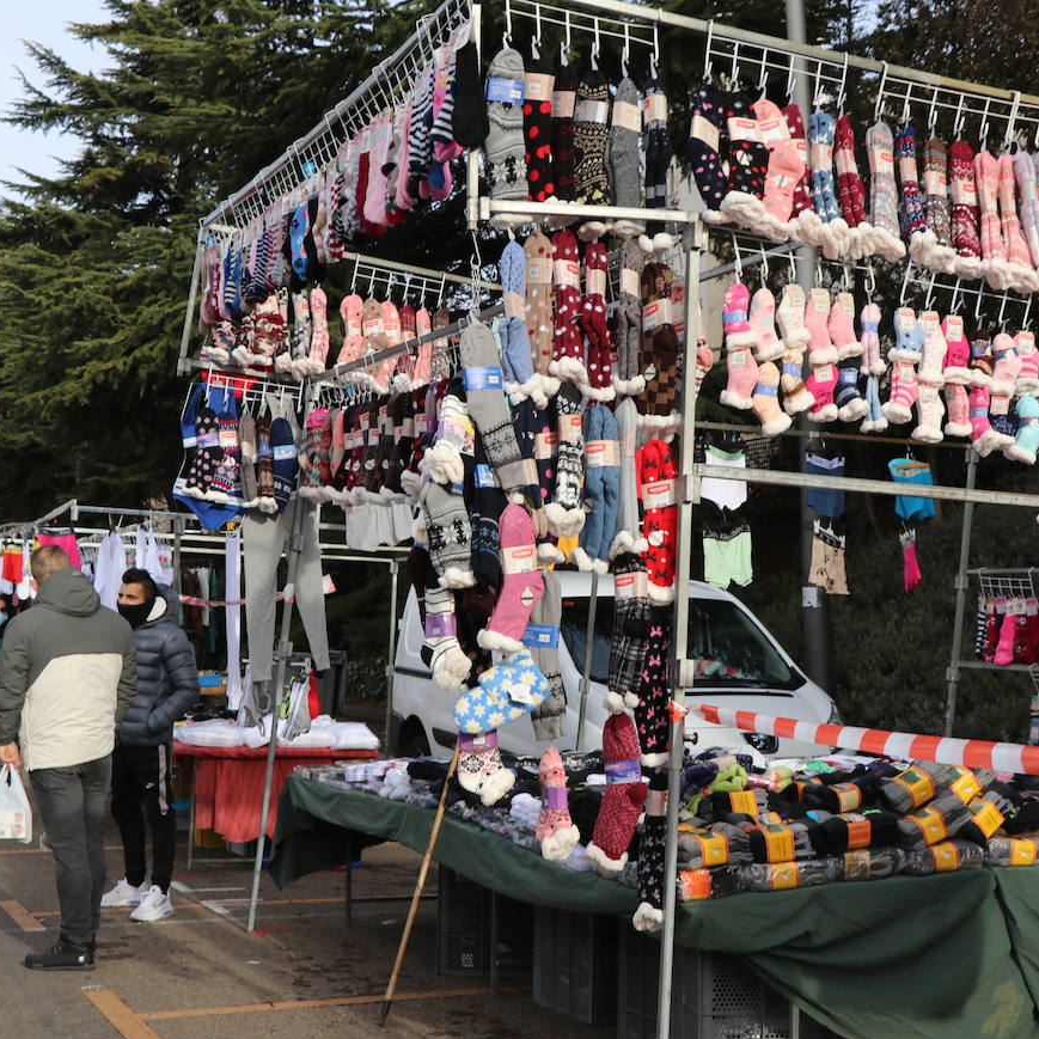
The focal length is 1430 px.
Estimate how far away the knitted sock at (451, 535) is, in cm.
504.3
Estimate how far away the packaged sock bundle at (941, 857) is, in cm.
469.9
